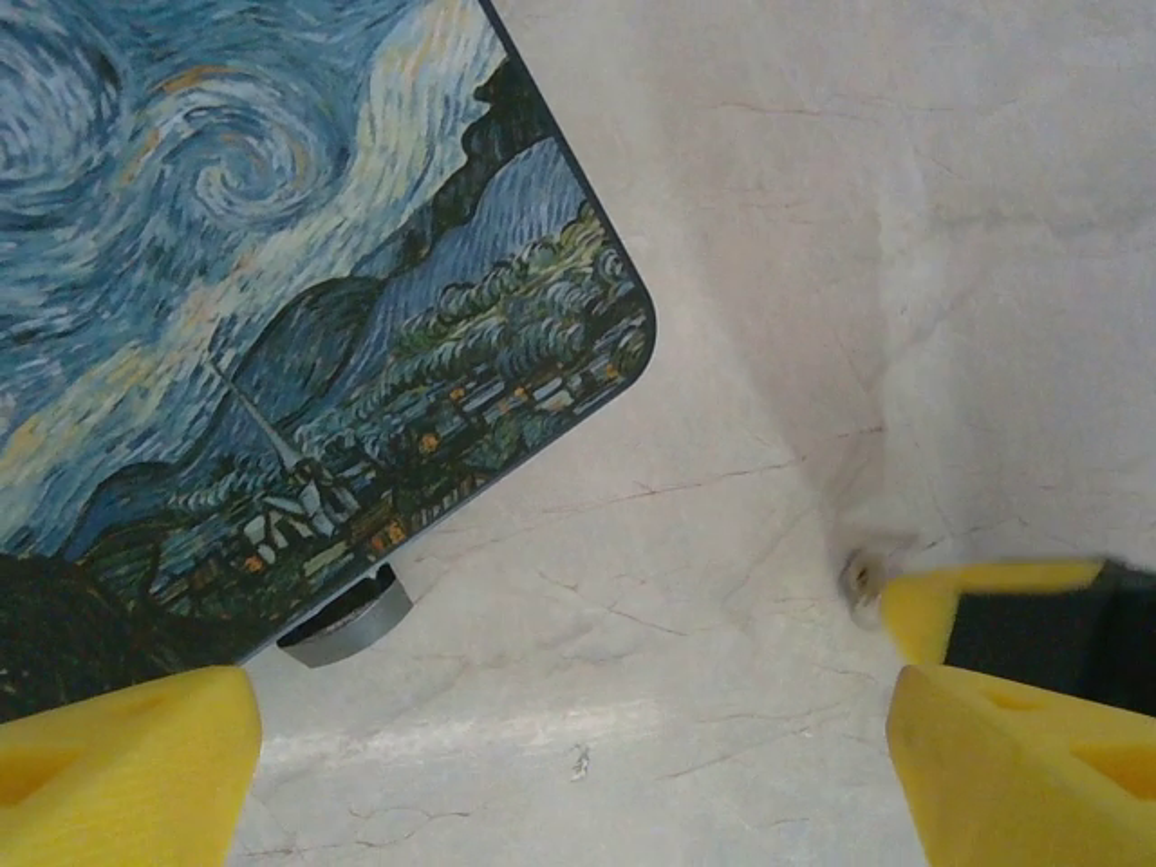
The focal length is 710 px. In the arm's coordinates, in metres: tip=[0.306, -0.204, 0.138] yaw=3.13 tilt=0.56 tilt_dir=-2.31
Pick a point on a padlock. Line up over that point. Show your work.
Padlock: at (344, 627)
Where the gripper would land: (407, 543)
Offset right in the picture ≈ -0.020 m
Offset up in the picture ≈ -0.014 m
Picture right, in the arm's axes = (cos(yaw), sin(yaw)) = (cos(3.13), sin(3.13)) = (-1.000, 0.012)
Picture up, in the arm's axes = (-sin(yaw), cos(yaw)) = (-0.012, -1.000)
Move = offset right · picture right + offset up · picture up = -0.020 · (-1.000, 0.012) + (-0.014) · (-0.012, -1.000) = (0.020, 0.014) m
New position = tip + move = (0.306, -0.204) + (0.020, 0.014) = (0.326, -0.190) m
Distance to move = √(0.020² + 0.014²) = 0.024 m
Already lined up (within 0.02 m)? 0.024 ≥ 0.02, so no
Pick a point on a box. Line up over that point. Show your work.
Box: at (271, 271)
Where the gripper would land: (407, 543)
Offset right in the picture ≈ -0.035 m
Offset up in the picture ≈ 0.062 m
Picture right, in the arm's axes = (cos(yaw), sin(yaw)) = (cos(3.13), sin(3.13)) = (-1.000, 0.012)
Picture up, in the arm's axes = (-sin(yaw), cos(yaw)) = (-0.012, -1.000)
Move = offset right · picture right + offset up · picture up = -0.035 · (-1.000, 0.012) + 0.062 · (-0.012, -1.000) = (0.034, -0.062) m
New position = tip + move = (0.306, -0.204) + (0.034, -0.062) = (0.340, -0.266) m
Distance to move = √(0.034² + (-0.062)²) = 0.071 m
Already lined up (within 0.02 m)? 0.071 ≥ 0.02, so no
